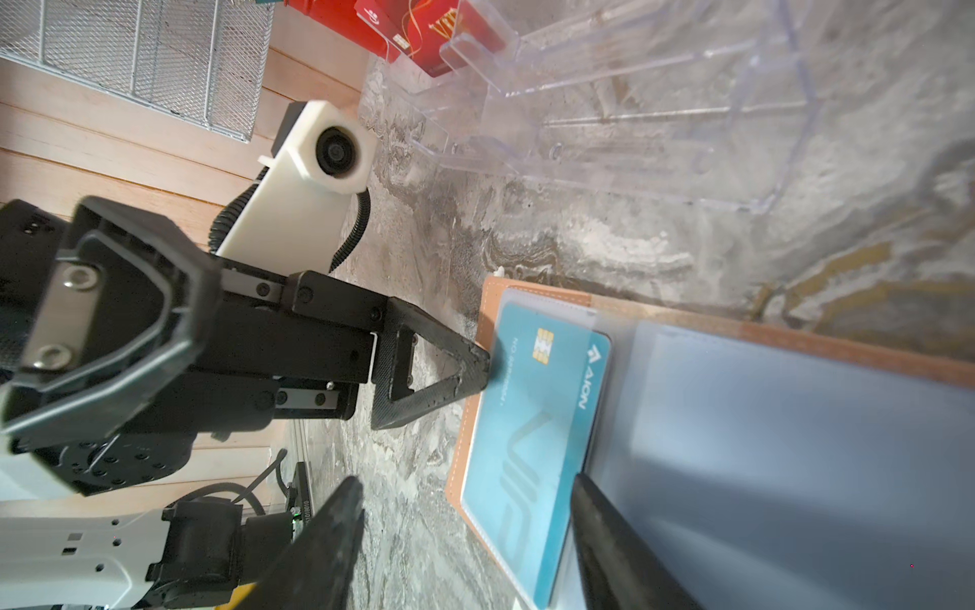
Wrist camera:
how far to the teal VIP card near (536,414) from the fingertips
(in meters) A rough figure will do. Just the number.
0.04
